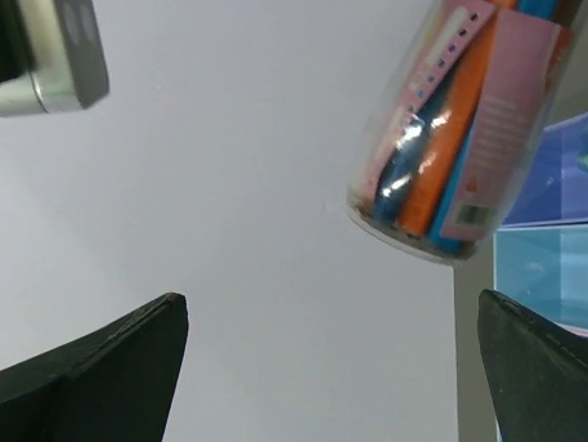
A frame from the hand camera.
Measured from the camera, the point at <502, 26> is 12.3 cm away.
distance from the point at <443, 63> to the point at <519, 284> is roughly 35.6 cm
The distance between the lens and the point at <251, 1> is 64.5 cm.
